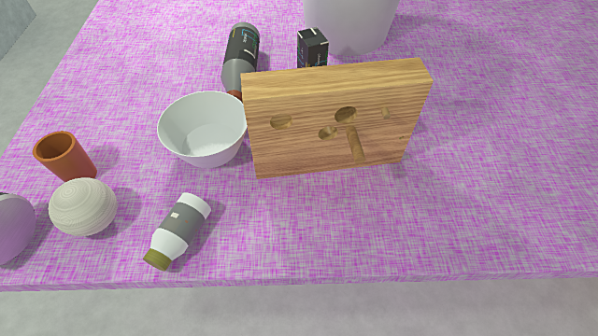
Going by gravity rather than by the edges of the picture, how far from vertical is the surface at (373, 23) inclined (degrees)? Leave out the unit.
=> 6
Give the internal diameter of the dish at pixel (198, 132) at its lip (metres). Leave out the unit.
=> 0.13
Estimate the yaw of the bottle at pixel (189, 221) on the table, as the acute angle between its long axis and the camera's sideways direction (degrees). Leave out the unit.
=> 67
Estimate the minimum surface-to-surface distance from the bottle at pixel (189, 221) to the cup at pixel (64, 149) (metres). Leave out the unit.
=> 0.15
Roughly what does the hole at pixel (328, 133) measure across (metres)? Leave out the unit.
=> 0.03
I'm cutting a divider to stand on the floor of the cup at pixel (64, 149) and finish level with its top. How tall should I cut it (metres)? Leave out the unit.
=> 0.06
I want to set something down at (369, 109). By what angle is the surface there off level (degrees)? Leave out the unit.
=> 90
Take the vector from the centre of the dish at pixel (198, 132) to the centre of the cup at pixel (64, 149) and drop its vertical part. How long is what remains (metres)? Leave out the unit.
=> 0.19
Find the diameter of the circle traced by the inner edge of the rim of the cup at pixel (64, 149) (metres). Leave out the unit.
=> 0.04
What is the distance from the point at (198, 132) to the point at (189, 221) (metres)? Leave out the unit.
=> 0.18
